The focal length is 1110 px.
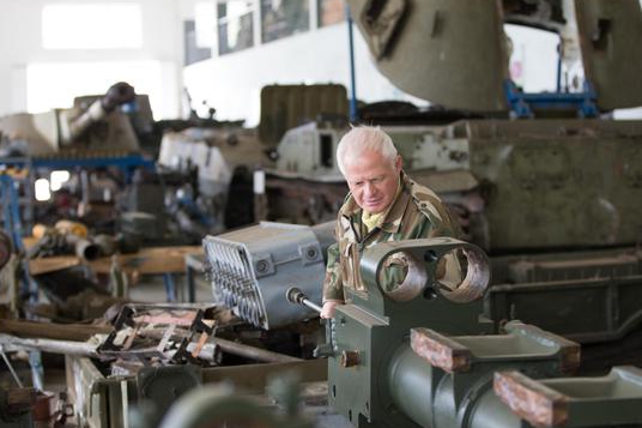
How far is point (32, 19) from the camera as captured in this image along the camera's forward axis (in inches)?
1203

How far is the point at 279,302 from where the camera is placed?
4.78 meters

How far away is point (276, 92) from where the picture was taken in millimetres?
11861

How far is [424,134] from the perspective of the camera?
25.3 feet

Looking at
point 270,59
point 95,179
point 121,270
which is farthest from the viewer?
point 270,59

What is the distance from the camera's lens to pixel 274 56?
2483 centimetres

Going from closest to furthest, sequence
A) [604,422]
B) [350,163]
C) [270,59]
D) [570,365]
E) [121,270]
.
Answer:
[604,422]
[570,365]
[350,163]
[121,270]
[270,59]

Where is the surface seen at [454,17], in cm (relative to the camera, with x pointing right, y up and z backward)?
(99, 146, -824)

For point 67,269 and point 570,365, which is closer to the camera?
point 570,365

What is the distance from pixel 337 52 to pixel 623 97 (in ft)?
42.8

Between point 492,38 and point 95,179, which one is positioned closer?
point 492,38

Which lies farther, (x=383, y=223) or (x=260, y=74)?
(x=260, y=74)

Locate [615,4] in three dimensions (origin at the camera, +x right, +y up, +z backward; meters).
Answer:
(2.29, 1.63, -8.60)

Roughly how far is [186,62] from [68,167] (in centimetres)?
1821

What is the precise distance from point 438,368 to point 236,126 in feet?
43.3

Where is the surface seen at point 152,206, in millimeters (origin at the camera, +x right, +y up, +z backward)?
(-1759, 75, -11627)

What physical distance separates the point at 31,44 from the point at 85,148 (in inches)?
705

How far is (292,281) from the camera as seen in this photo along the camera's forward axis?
4.76m

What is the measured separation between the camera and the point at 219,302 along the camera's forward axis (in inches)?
215

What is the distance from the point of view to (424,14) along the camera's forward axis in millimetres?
8301

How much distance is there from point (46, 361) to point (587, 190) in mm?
3806

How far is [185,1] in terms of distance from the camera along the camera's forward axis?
102 ft

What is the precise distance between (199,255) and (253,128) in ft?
15.7
